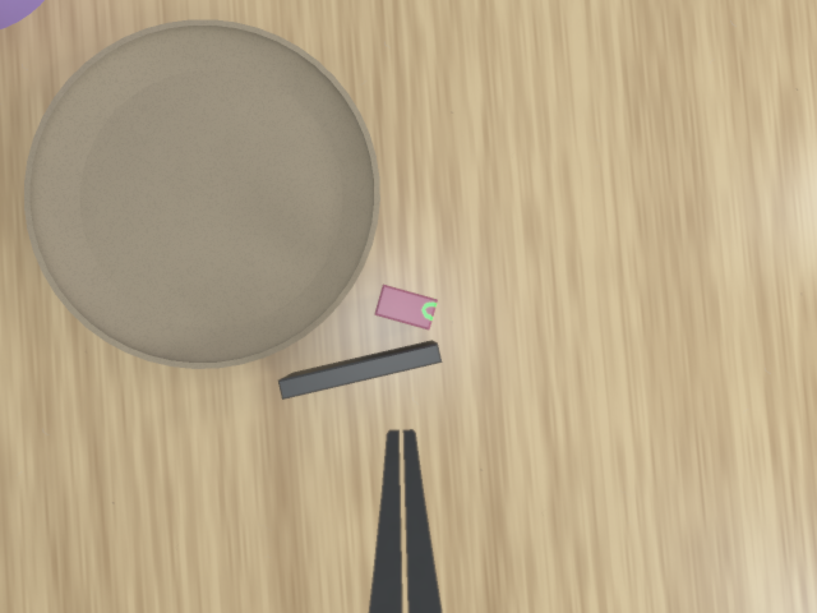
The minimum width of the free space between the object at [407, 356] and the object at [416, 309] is 0.007 meters.
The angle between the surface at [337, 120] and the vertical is 68 degrees.
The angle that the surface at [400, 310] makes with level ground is 0 degrees.
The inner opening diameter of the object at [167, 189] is 0.146 meters.
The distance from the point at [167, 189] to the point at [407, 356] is 0.132 meters.
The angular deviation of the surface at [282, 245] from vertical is 90 degrees.
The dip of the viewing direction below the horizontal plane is 88 degrees.
